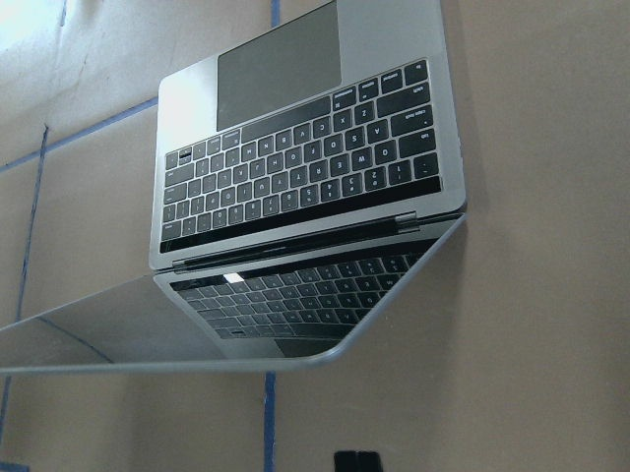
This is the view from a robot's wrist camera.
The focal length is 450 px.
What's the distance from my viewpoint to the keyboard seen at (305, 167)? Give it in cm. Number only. 36.9
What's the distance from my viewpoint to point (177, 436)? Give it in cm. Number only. 38.8
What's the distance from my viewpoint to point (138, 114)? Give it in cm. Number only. 52.5
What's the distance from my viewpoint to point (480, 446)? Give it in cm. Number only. 26.5
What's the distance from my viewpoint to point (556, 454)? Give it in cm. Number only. 24.5
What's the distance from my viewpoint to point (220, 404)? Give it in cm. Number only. 37.2
